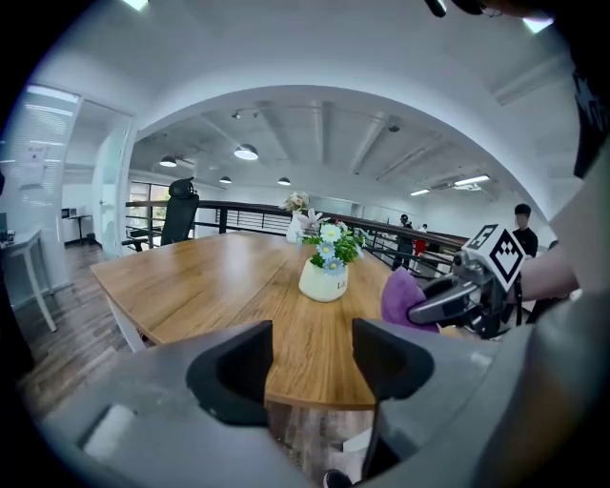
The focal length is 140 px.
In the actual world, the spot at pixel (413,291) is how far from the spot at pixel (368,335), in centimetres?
approx. 13.3 centimetres

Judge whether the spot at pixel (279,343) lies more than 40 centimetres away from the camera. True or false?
false

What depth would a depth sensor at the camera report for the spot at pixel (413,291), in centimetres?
approx. 17.2 centimetres

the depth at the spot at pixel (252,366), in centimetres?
approx. 7.2 centimetres

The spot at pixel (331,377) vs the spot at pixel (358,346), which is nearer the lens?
the spot at pixel (358,346)

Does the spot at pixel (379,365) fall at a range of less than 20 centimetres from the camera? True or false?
true

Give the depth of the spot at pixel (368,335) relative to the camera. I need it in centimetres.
approx. 9.1 centimetres

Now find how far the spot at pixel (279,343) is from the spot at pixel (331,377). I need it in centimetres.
approx. 8.8 centimetres

